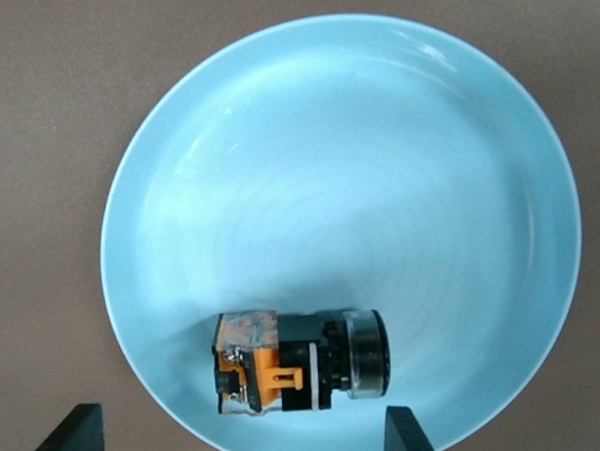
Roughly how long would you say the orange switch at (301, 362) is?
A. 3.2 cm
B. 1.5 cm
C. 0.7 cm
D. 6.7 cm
D
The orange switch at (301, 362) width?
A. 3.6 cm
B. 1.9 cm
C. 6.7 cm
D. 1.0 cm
A
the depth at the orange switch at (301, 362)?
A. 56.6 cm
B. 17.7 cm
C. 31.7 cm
B
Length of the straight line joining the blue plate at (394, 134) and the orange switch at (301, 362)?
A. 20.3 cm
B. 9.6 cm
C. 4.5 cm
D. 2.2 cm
B
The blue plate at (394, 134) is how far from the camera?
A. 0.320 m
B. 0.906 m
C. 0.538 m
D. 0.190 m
D
